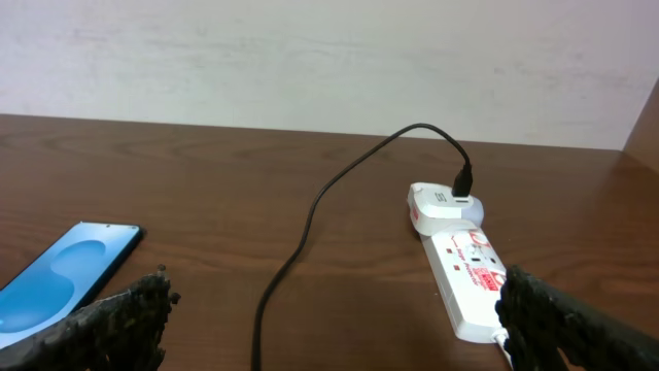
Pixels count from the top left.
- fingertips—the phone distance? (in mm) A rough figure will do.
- 302 millimetres
